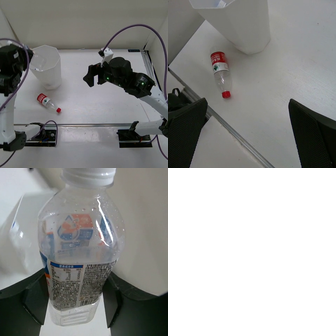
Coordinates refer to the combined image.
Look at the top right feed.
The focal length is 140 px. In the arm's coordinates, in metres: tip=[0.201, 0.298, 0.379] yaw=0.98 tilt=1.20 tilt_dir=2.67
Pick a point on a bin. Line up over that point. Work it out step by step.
Bin: pixel (246, 24)
Spot straight below the gripper: (281, 120)
Error right in the image ≈ -0.065 m
Error up in the image ≈ 0.253 m
Image right, in the arm's axes = (cos(yaw), sin(yaw)) = (cos(0.98), sin(0.98)) = (0.557, 0.830)
Image up, in the arm's axes = (-sin(yaw), cos(yaw)) = (-0.830, 0.557)
Move = error right * image right + error up * image up = -0.065 * (0.557, 0.830) + 0.253 * (-0.830, 0.557) = (-0.246, 0.087) m
Target = tip + move = (0.201, 0.298) + (-0.246, 0.087) = (-0.045, 0.385) m
Distance to move = sqrt((-0.246)^2 + 0.087^2) = 0.261 m
Lined up to begin with (within 0.02 m)? 0.261 >= 0.02, so no
